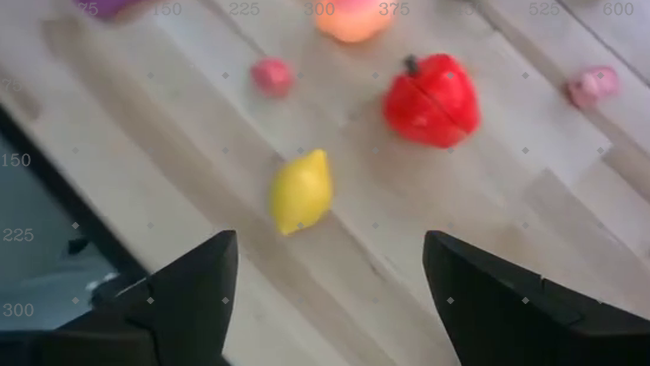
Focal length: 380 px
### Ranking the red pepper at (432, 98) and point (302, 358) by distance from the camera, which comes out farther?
Point (302, 358)

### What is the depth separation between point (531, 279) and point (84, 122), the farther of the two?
228 millimeters

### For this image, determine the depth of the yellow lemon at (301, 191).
258 millimeters

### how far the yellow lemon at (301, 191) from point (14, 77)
272 millimeters

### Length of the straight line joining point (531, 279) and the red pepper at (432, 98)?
181 millimeters

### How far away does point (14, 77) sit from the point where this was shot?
309 millimeters

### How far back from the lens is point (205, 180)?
297 millimeters

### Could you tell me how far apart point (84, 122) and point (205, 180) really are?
116 millimeters

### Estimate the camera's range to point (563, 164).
280 millimeters

